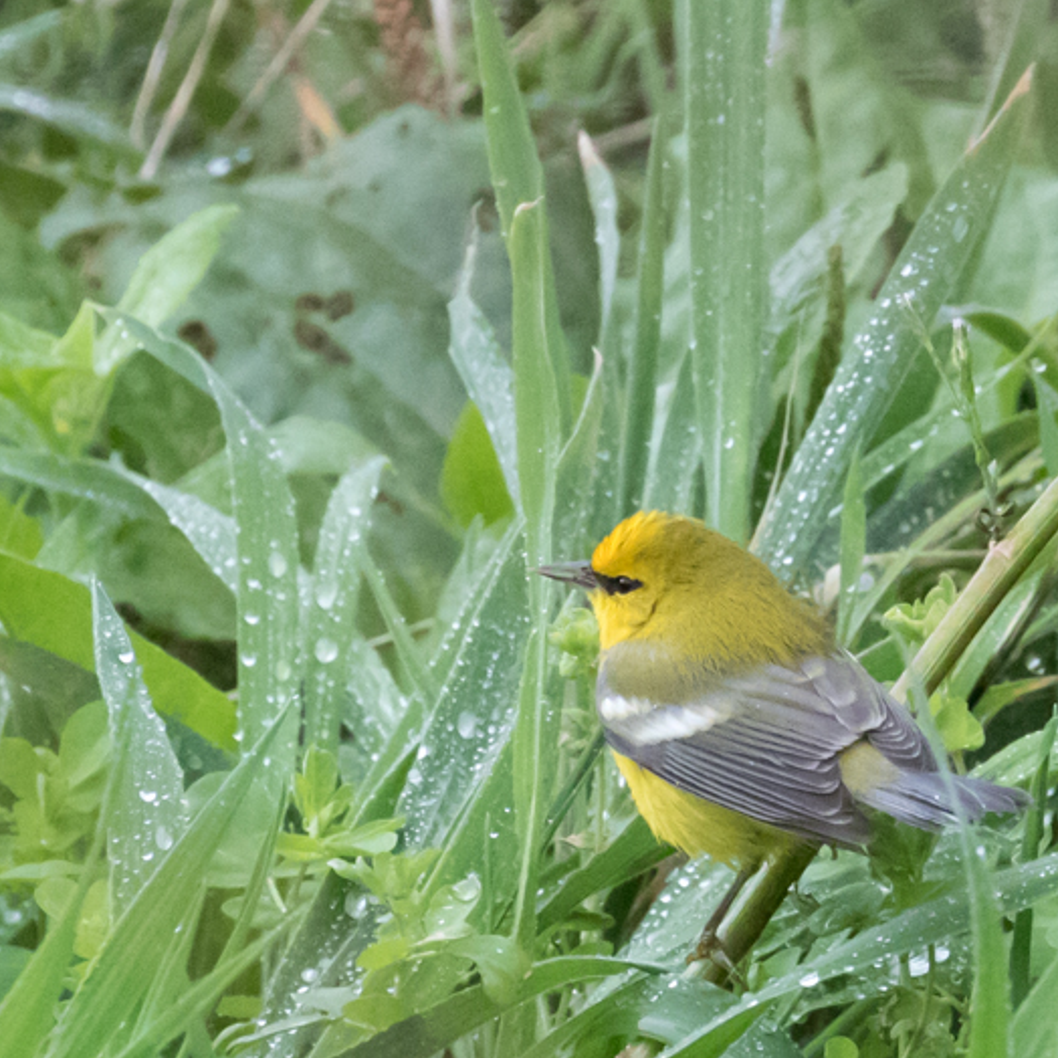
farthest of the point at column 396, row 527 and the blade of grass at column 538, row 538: the point at column 396, row 527
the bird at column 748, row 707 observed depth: 56.2cm
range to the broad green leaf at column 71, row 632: 59.2cm
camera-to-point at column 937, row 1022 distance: 49.6cm
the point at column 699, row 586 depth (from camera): 58.6cm
